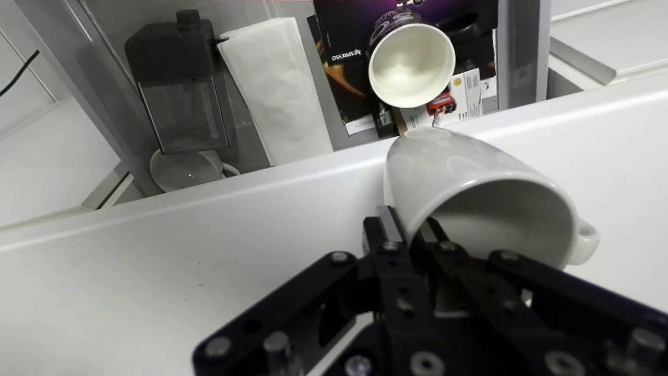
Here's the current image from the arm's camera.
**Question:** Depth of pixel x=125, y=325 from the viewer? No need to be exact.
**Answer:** 19 inches, roughly.

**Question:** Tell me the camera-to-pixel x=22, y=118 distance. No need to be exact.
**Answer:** About 40 inches.

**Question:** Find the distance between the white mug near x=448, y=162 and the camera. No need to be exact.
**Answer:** 6 inches from the camera.

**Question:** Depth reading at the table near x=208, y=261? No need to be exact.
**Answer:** Looks like 16 inches.

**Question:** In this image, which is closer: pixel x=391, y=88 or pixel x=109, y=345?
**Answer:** Pixel x=391, y=88 sits closer.

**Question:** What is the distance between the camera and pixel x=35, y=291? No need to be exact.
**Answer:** Estimated at 17 inches.

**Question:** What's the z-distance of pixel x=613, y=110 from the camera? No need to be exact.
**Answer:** Maybe 11 inches.

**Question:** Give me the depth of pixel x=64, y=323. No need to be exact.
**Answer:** Looks like 19 inches.

